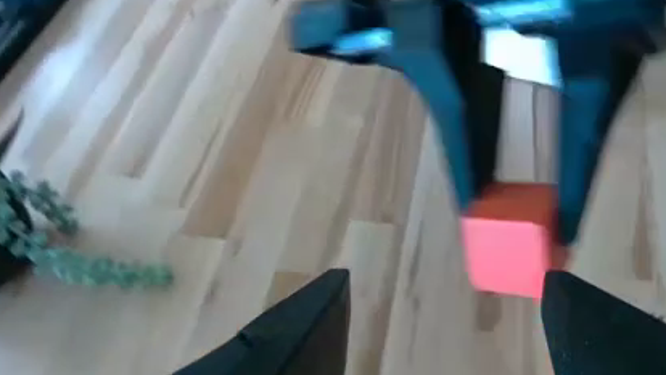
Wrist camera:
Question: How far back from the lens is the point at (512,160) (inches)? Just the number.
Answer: 16.0

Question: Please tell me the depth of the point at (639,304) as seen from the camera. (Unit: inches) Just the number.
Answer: 12.7

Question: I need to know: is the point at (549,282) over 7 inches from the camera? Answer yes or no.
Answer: no

